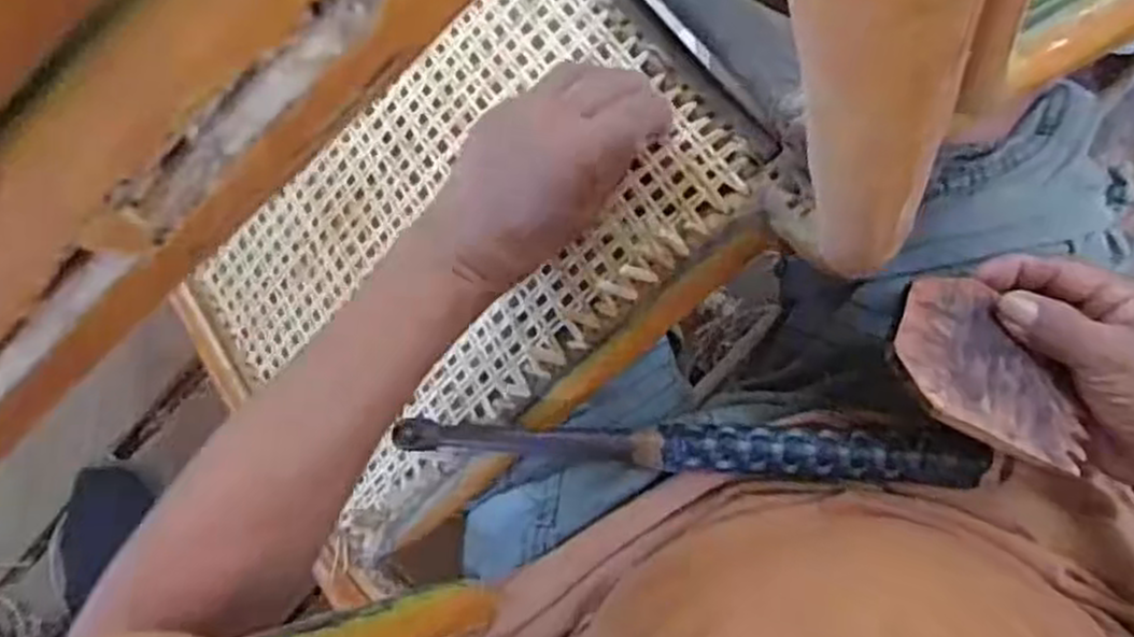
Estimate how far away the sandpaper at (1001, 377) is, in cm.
37.8
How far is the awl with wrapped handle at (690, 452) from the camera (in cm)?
43.2
